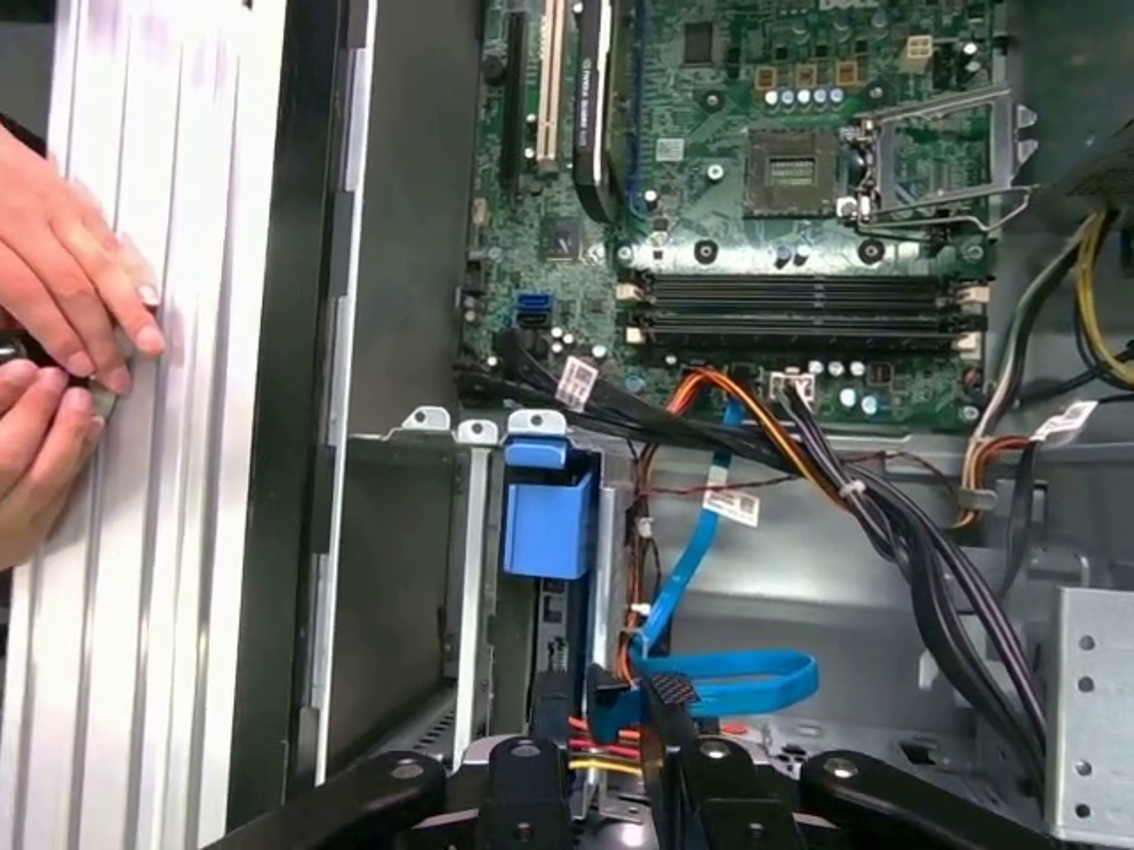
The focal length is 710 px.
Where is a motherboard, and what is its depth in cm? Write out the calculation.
Position in the image: (746, 186)
Endpoints: (476, 180), (994, 217)
Span in the image = √((994 − 476)² + (217 − 180)²) = 519 px
True span ≈ 24.5 cm
Depth = focal length × true span / span in the image = 710 × 24.5 / 519 = 33.5 cm
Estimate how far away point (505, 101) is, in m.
0.357
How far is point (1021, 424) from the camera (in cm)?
31.1
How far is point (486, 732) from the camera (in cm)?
20.9
